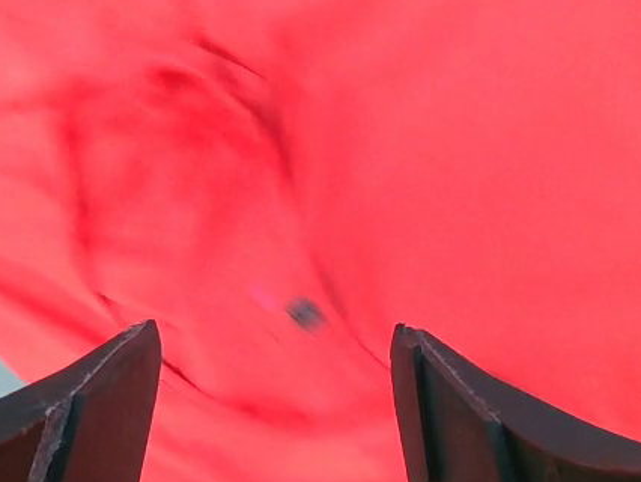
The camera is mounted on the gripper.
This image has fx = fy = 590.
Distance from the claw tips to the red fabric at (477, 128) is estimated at 0.242 m.
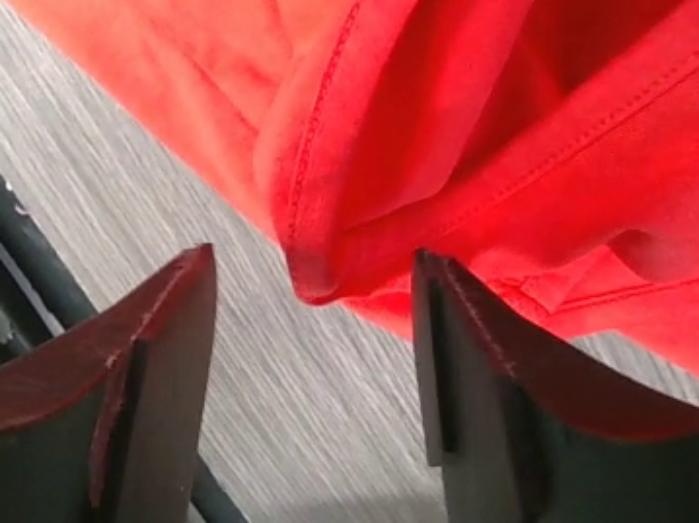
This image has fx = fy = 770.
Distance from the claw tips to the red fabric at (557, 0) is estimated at 0.072 m.
